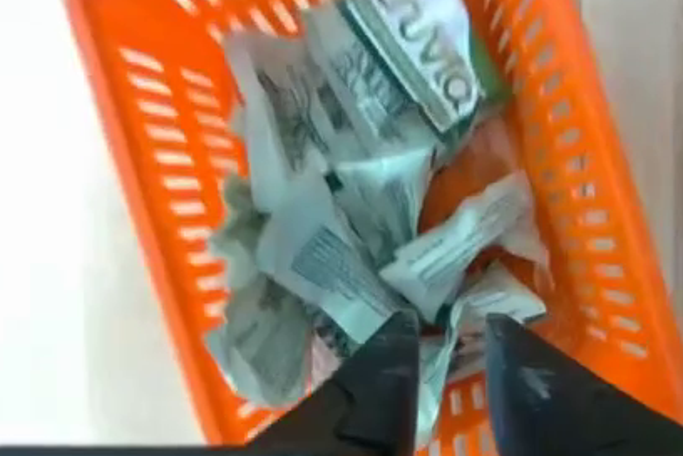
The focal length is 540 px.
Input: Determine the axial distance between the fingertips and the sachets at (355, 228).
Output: 4.0 centimetres.
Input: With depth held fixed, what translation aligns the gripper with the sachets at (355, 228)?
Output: 2.4 centimetres left, 1.1 centimetres up.
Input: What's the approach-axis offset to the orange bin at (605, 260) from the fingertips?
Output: 2.8 centimetres.
